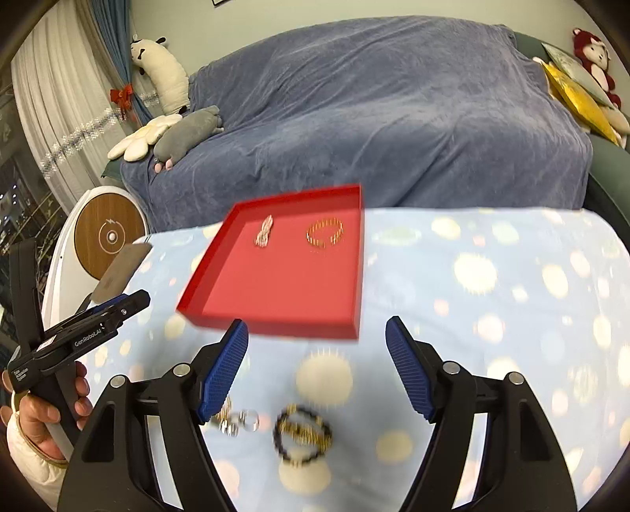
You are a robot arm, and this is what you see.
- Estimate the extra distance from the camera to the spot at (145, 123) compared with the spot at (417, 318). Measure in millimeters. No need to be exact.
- That's about 970 mm.
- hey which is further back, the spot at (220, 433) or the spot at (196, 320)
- That would be the spot at (196, 320).
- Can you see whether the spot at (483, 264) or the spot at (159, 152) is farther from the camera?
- The farther one is the spot at (159, 152).
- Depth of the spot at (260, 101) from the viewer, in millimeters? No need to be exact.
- The spot at (260, 101) sits about 1060 mm away.
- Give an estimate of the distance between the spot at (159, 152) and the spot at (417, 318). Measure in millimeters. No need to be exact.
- 1311 mm or so.
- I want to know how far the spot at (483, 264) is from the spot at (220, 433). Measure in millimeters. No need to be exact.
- roughly 388 mm
